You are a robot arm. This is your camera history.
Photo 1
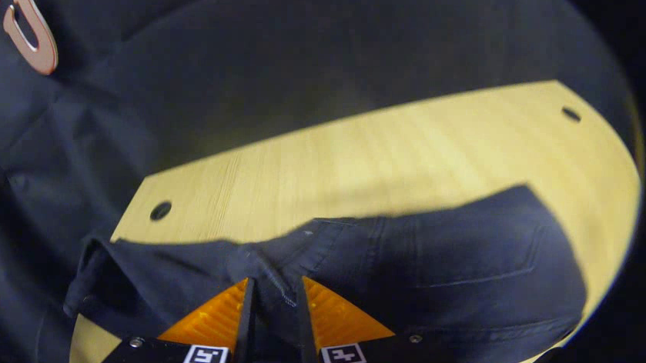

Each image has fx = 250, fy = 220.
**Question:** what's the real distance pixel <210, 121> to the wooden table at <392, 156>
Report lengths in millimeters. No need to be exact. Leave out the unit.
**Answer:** 333

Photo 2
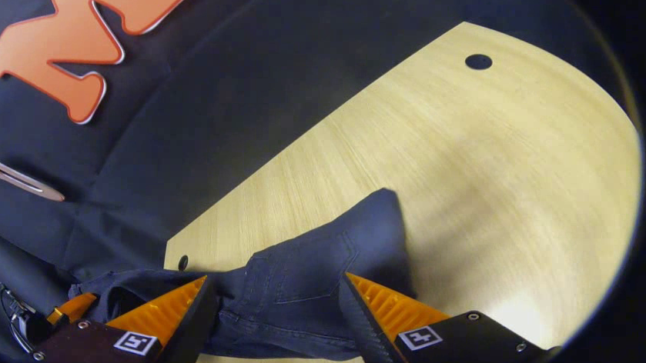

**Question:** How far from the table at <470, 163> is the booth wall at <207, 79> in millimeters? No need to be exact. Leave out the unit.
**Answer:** 453

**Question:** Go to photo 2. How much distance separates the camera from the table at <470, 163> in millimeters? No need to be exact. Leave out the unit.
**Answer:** 304

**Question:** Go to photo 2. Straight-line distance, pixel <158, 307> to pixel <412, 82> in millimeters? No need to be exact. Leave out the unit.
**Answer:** 562

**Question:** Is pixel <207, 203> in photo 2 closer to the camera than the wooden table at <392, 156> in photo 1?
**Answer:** nope

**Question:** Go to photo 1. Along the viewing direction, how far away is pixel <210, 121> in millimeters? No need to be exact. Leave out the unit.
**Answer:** 421

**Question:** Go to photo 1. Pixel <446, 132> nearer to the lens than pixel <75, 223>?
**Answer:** yep

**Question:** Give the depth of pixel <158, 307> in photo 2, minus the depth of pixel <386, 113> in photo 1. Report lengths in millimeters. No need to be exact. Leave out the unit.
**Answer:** -336

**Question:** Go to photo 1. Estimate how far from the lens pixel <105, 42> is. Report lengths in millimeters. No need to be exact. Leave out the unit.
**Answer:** 224

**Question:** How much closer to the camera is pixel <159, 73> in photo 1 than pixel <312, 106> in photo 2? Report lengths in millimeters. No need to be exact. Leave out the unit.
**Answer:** 214

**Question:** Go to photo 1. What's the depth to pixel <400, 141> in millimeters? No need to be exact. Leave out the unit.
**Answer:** 355

